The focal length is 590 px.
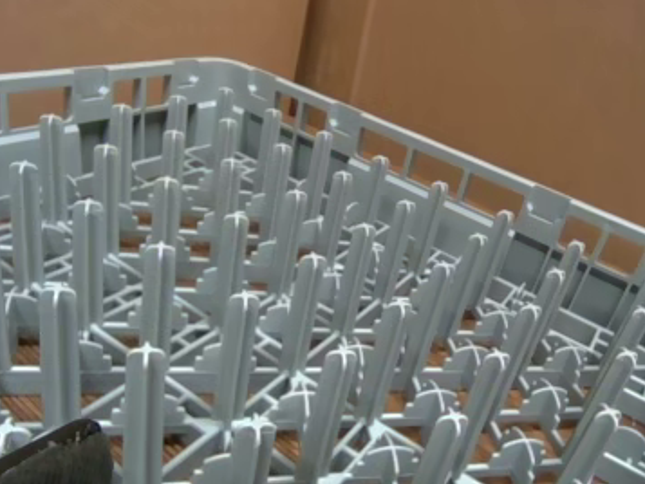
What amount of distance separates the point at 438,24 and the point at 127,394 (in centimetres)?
56.6

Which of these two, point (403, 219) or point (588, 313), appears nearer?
point (403, 219)

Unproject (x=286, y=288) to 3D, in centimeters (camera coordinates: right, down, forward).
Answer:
(-2.4, 3.2, 41.4)

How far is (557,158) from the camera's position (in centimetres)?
60.6

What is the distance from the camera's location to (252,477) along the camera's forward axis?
21.0 cm

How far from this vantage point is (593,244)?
1.407 ft

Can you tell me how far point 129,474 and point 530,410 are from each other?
22.2cm

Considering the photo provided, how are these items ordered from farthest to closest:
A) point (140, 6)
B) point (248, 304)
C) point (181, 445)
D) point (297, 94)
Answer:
point (140, 6) → point (297, 94) → point (181, 445) → point (248, 304)

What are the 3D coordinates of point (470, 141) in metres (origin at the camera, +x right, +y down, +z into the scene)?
(0.174, -0.117, 0.673)

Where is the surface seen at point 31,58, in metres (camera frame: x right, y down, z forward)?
(-0.256, -0.163, 0.555)

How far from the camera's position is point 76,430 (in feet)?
0.300

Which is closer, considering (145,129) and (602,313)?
(602,313)

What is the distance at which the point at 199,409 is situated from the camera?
30.6 cm

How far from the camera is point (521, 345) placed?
0.313 metres

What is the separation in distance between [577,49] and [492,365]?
430mm

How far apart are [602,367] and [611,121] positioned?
28.8 centimetres

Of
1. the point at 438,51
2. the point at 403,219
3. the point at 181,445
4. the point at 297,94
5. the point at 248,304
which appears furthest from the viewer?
the point at 438,51

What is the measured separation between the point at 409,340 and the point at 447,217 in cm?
15.9

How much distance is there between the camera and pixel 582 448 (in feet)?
0.809

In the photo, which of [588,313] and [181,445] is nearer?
[181,445]

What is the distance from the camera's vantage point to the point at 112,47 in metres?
0.609

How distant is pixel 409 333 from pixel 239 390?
0.411ft

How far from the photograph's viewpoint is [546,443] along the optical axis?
0.330 metres
